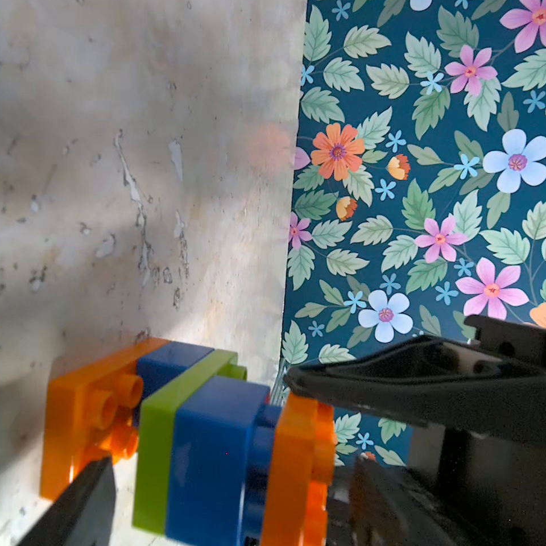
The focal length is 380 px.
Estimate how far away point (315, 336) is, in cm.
74.6
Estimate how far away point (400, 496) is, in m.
0.079
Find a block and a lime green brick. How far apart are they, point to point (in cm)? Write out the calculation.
Block: pixel (224, 424), depth ≈ 8.8 cm
Lime green brick: pixel (160, 408), depth ≈ 9.0 cm
Difference across the image ≈ 1.5 cm
Depth difference = 9.0 - 8.8 = 0.2 cm
Distance = sqrt(difference across the image^2 + depth difference^2) = sqrt(1.5^2 + 0.2^2) = 1.5 cm
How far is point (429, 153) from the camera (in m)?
0.636
